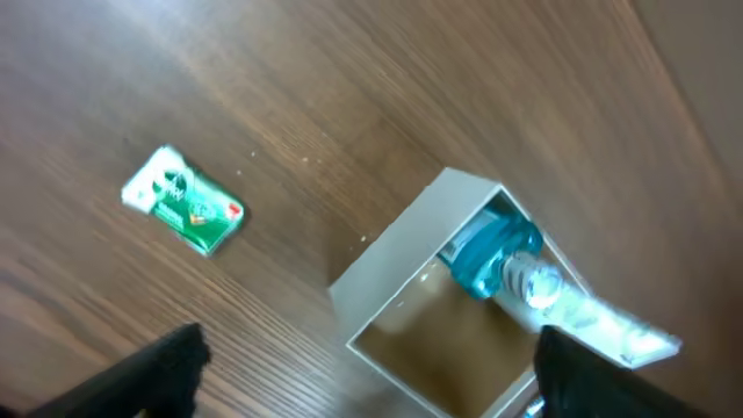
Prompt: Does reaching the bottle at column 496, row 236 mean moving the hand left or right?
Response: Pretty sure it's right.

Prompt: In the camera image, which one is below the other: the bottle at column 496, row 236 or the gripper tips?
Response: The gripper tips appear below the bottle at column 496, row 236 in the camera image.

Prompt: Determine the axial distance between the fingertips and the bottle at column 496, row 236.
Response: Close to 19.2 centimetres.

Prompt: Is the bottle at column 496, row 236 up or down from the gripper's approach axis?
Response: You'd move down.

